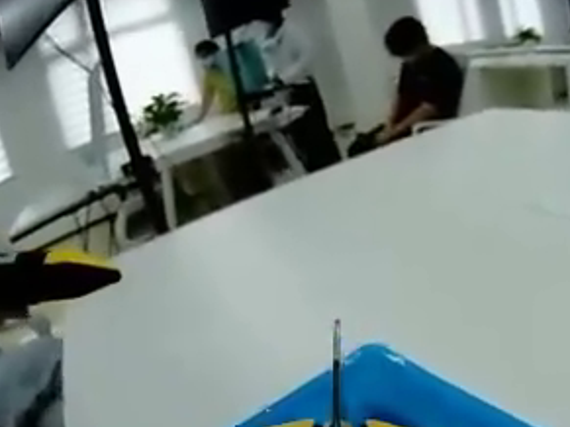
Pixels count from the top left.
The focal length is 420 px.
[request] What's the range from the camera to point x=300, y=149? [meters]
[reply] Around 2.605 meters
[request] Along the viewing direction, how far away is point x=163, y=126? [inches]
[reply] Around 118.9 inches
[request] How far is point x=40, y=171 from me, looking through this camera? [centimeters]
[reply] Around 365.0 centimeters
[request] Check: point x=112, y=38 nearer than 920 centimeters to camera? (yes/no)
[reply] Yes
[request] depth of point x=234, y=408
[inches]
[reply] Around 11.5 inches
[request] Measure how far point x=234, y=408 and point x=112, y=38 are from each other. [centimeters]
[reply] Around 431.6 centimeters
